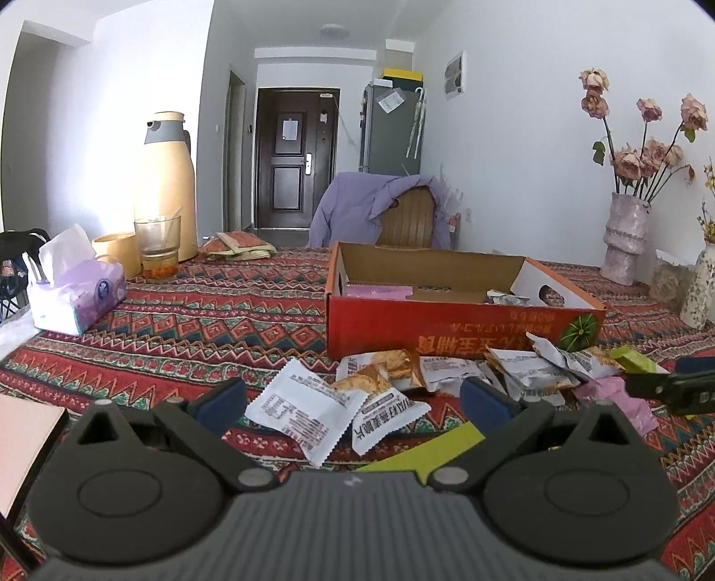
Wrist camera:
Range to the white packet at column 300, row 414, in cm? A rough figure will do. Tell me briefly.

Estimated at 22 cm.

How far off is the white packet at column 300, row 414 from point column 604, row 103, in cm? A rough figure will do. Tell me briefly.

~90 cm

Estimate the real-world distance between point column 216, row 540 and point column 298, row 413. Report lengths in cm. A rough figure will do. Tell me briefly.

approx 19 cm

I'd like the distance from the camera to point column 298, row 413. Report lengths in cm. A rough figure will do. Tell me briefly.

That's 22 cm.

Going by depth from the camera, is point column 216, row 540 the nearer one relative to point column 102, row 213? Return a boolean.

true

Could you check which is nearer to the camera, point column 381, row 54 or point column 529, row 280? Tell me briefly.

Going with point column 529, row 280.

